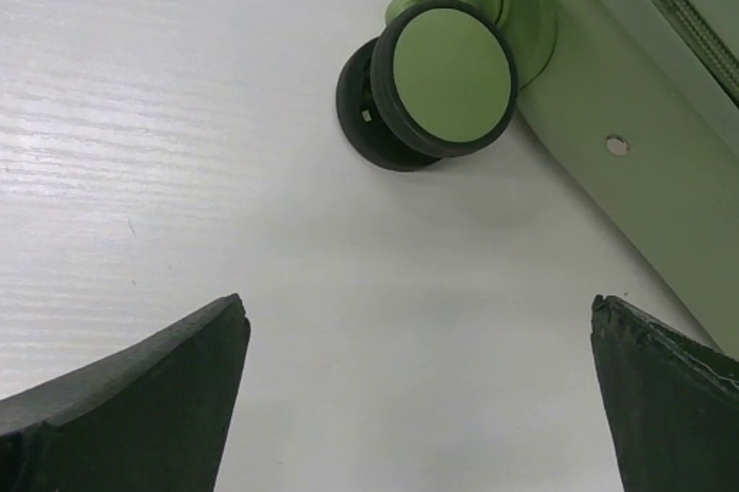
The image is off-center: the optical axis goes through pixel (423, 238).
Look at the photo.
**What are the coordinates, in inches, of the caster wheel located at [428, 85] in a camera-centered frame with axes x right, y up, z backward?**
[0.1, 2.0, -8.1]

